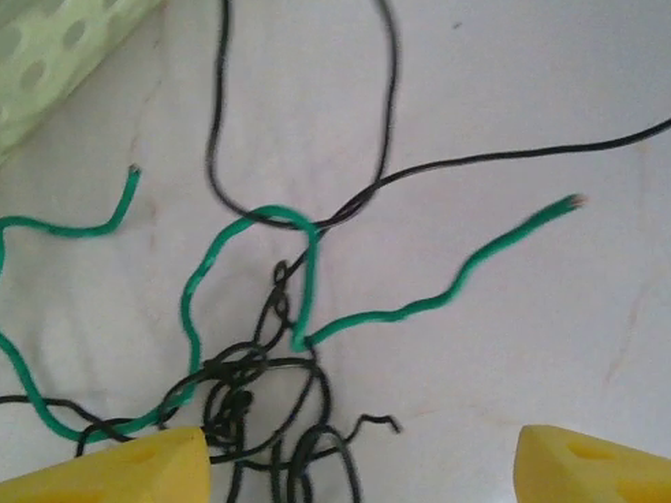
**Question:** Align with the green basket located at <38, 49>: left or right?
**Answer:** left

**Question:** With 30 mm more along my pointing direction, would I still be short of the green basket located at <38, 49>? Yes or no?
**Answer:** yes

